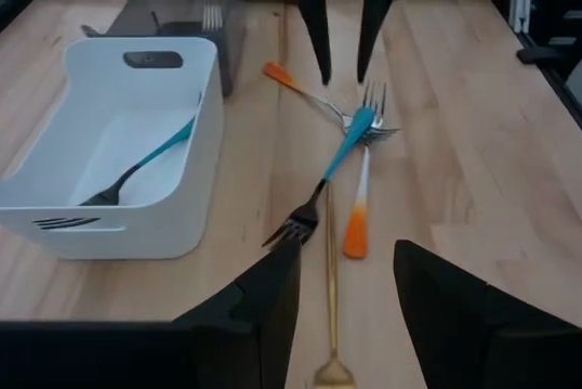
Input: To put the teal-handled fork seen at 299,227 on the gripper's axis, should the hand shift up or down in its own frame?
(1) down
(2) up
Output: 1
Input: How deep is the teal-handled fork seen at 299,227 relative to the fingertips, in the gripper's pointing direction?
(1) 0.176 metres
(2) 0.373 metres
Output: 1
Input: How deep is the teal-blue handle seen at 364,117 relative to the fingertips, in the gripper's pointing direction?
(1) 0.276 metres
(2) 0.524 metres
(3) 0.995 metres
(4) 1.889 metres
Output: 1
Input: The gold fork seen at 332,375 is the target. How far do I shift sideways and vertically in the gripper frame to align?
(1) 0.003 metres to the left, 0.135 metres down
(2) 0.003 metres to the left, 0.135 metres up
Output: 1
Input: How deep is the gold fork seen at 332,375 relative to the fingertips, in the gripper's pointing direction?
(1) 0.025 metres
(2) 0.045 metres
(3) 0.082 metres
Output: 3
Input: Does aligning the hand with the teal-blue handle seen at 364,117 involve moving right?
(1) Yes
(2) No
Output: 1
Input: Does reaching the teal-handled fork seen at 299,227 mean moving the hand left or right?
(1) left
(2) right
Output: 1
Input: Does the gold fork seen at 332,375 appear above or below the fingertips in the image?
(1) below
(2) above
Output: 1
